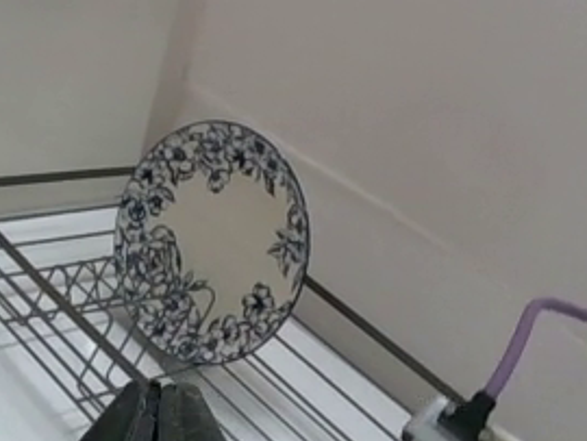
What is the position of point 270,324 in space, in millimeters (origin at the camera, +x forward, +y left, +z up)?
(712, 20, -88)

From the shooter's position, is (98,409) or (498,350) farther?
(498,350)

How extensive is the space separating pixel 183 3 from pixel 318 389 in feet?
1.541

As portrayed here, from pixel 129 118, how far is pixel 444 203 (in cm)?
38.6

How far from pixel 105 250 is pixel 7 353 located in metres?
0.241

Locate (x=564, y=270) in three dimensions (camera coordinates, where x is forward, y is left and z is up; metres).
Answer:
(0.804, -0.243, -0.047)

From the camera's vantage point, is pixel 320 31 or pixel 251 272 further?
pixel 320 31

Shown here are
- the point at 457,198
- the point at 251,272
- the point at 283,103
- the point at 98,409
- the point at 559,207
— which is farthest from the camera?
the point at 283,103

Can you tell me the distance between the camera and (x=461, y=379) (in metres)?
0.868

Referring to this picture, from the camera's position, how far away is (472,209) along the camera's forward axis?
85.1 centimetres

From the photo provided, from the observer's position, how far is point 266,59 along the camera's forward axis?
3.189 ft

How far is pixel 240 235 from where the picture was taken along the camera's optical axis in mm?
739

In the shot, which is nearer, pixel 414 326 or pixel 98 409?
pixel 98 409

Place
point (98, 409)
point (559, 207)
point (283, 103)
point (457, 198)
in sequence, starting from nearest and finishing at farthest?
point (98, 409) → point (559, 207) → point (457, 198) → point (283, 103)

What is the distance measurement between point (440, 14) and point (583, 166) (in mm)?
195

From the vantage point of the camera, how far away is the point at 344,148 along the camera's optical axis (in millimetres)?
933

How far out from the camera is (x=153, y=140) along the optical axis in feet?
3.507

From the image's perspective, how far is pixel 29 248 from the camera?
0.860m

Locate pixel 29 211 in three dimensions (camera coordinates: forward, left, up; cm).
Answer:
(94.2, 29.9, 1.0)

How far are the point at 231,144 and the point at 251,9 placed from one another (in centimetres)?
27.9

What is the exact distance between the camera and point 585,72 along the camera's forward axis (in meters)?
0.768

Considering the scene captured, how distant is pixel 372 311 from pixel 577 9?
35.3 cm

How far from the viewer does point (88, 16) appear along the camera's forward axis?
89.1 cm
